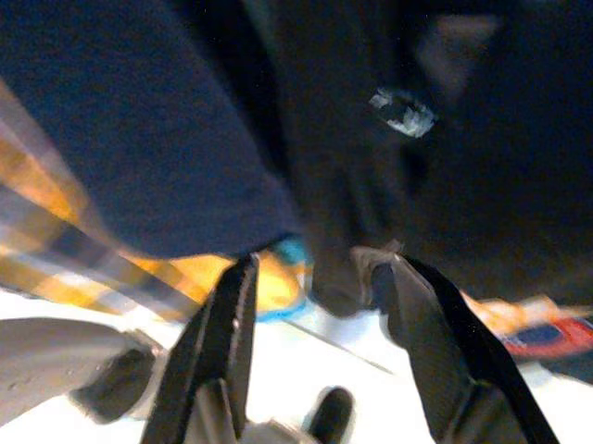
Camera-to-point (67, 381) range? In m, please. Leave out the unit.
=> 0.308
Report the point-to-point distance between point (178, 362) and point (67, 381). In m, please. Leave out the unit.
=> 0.309
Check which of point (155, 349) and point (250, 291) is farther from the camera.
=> point (155, 349)
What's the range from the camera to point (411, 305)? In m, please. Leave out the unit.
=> 0.099
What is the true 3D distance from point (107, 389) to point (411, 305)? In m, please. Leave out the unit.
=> 0.364
